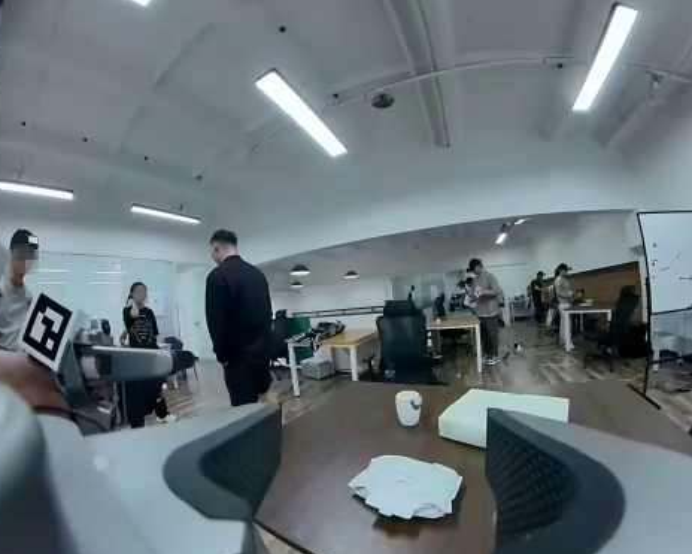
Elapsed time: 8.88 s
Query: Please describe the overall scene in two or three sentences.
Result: The scene is a spacious room with a pale ceiling, bright strip lights and a wood-patterned floor. Several people stand among desks and black office chairs, and a whiteboard is visible on the right. In the foreground, the jaws of a gripper frame a dark table holding a cup, a white box and a pale, crumpled-looking item.
Query: Pixel (224,223) is how far from the camera?
Result: I'd estimate 558 centimeters.
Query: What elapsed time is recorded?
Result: 8.88 s
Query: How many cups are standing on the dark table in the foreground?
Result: One cup
Query: does the point at (406,486) exceed 20 centimeters in distance from the camera
Result: yes
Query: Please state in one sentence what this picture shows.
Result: The picture shows a gripper's view of a dark table in an open office, with several people standing in the background.
Query: Give the depth of pixel (200,393) relative to the camera.
Result: 316 centimeters, roughly.
